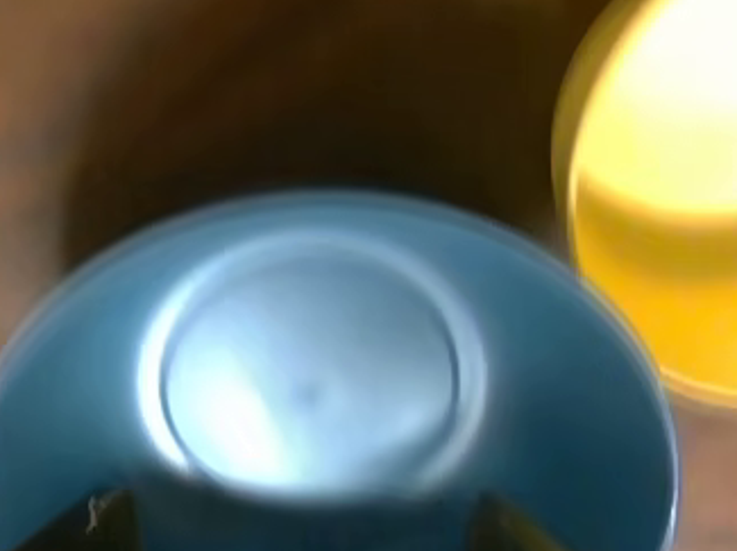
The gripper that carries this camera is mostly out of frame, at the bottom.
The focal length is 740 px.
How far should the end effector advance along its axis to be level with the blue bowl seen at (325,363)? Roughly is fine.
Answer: 12 cm
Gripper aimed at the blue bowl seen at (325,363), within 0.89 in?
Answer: no
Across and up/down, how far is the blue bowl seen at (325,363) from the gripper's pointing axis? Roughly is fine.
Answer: right 1 cm, down 5 cm
